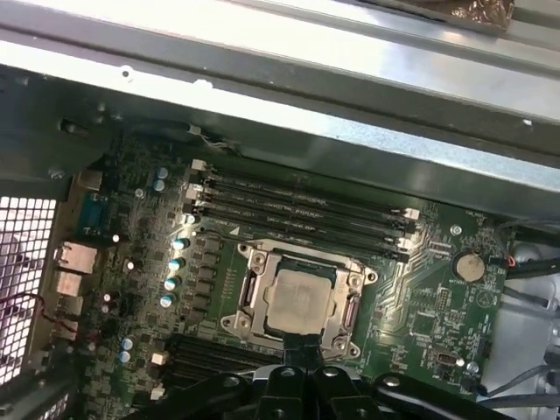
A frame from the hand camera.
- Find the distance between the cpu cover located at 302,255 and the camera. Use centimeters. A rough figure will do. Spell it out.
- Twenty-five centimetres
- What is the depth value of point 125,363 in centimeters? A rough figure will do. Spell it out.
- Twenty-five centimetres
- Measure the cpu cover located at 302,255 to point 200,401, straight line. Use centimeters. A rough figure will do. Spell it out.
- Sixteen centimetres
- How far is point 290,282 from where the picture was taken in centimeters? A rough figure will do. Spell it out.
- Twenty-four centimetres
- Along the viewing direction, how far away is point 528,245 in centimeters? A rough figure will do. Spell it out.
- Twenty-six centimetres
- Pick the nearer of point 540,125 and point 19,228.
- Point 540,125
